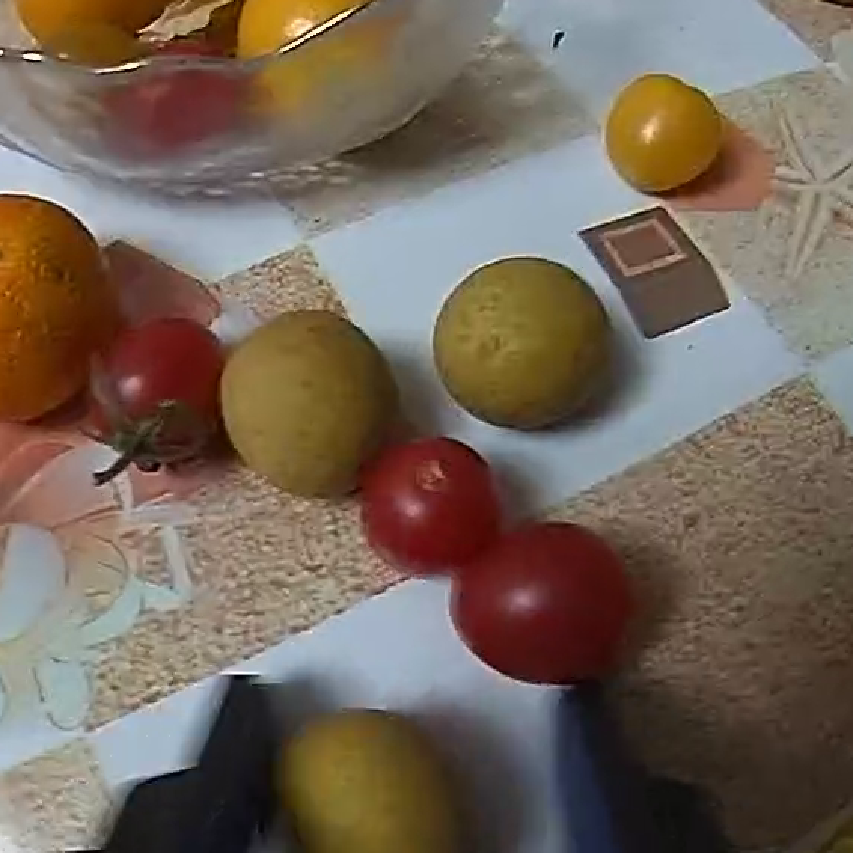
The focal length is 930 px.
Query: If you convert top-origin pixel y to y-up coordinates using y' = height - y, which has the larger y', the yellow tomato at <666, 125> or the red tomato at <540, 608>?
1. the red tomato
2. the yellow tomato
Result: 2.
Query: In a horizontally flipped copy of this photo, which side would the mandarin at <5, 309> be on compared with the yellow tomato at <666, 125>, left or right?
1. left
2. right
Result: 2.
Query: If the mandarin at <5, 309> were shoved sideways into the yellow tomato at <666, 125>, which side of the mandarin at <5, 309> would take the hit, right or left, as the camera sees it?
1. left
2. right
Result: 2.
